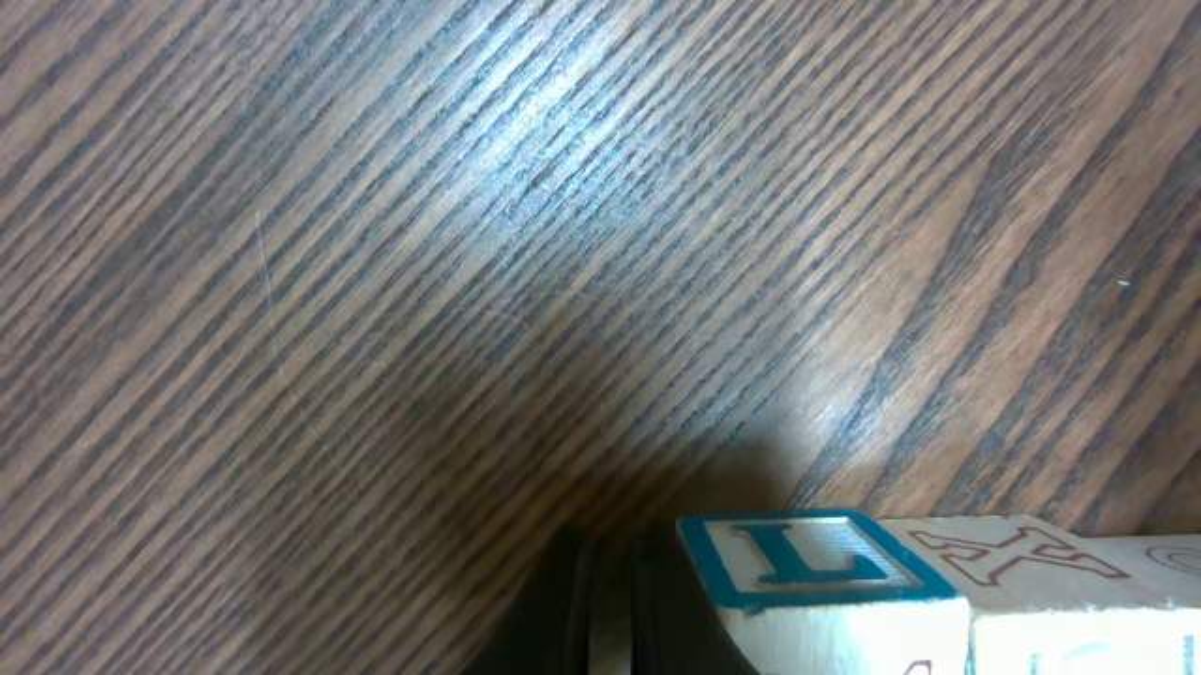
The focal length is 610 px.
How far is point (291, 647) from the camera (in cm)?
9.7
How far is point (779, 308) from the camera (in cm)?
9.5
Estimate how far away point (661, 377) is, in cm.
9.6
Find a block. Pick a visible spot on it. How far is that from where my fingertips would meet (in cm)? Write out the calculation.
Where the fingertips would meet: pixel (595, 554), depth ≈ 9.5 cm
Block: pixel (836, 606), depth ≈ 6.9 cm
Ahead = object depth − fingertip depth = 6.9 − 9.5 = -2.6 cm
Right of the fingertips ≈ 2.8 cm
Down from the fingertips ≈ -0.3 cm
Total distance = √(ahead² + right² + down²) = √((-2.6)² + 2.8² + (-0.3)²) = 3.8 cm
